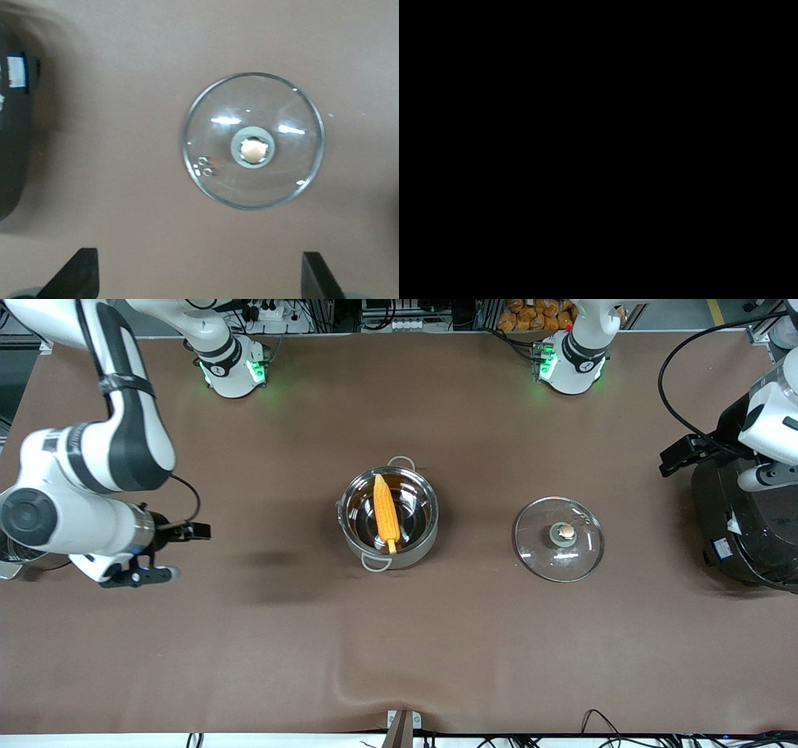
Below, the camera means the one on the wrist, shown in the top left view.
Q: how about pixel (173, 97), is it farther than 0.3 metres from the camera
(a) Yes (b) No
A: (a) Yes
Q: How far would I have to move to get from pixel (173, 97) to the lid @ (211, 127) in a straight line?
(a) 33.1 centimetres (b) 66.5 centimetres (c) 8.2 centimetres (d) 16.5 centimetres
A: (c) 8.2 centimetres
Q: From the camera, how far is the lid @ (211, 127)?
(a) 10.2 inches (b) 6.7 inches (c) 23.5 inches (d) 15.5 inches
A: (c) 23.5 inches
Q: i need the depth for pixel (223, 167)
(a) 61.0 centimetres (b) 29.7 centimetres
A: (a) 61.0 centimetres
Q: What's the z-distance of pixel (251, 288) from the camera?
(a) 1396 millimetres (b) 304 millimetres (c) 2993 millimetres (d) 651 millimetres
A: (d) 651 millimetres
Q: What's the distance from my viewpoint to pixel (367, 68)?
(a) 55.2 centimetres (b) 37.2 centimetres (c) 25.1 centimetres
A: (a) 55.2 centimetres
